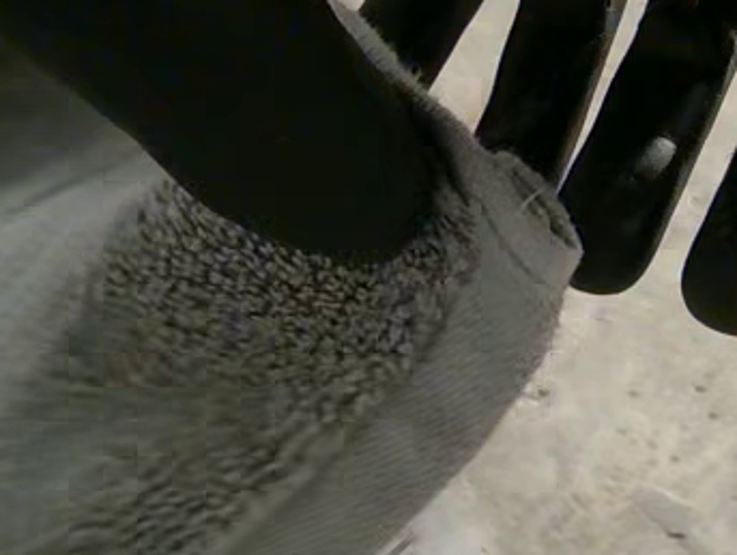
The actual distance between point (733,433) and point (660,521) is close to 3 inches.
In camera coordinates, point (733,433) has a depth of 21 inches.
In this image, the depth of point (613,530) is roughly 21 inches.
